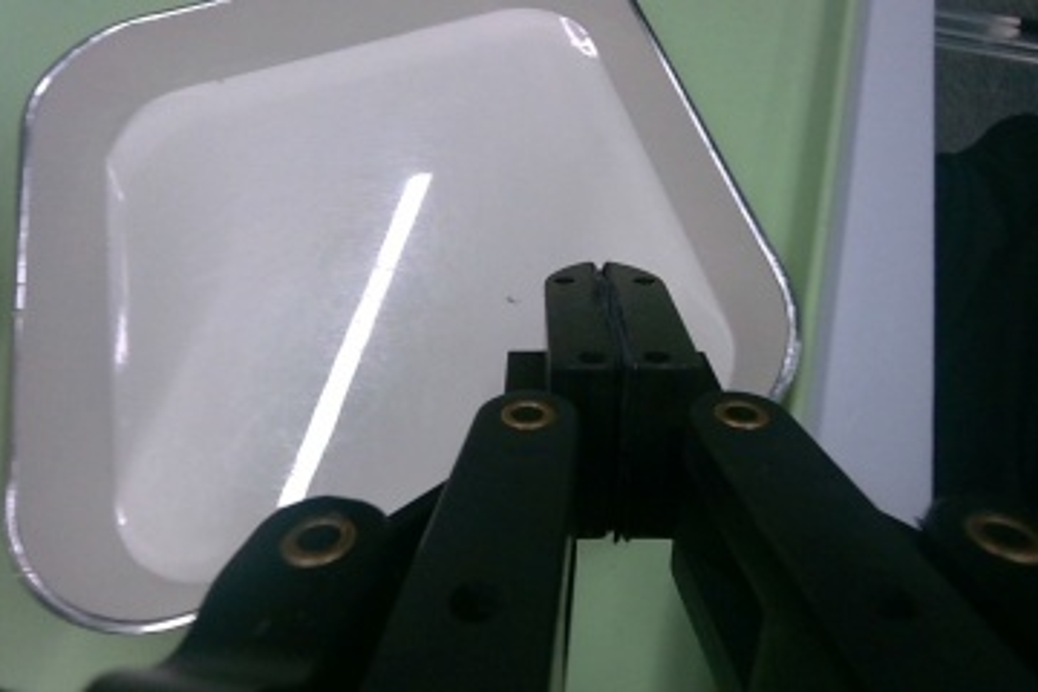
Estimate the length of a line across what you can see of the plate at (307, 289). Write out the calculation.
Real span ≈ 17.7 cm
Edges: (14, 376), (694, 111)
Apparent span = √((694 − 14)² + (376 − 111)²) = 730 px
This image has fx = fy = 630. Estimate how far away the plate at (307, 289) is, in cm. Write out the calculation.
Distance = focal length × real span / apparent span = 630 × 17.7 / 730 = 15.3 cm
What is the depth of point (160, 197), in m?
0.162
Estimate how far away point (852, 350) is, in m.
0.141
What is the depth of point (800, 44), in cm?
18.0
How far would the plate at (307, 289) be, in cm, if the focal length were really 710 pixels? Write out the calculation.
Distance = focal length × real span / apparent span = 710 × 17.7 / 730 = 17.2 cm
